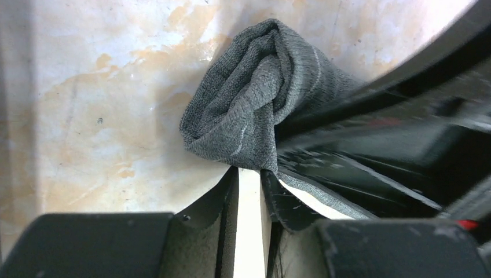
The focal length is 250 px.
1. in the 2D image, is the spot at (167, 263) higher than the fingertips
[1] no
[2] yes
1
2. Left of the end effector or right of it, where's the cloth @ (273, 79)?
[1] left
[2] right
2
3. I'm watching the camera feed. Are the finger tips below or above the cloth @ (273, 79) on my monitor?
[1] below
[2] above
1
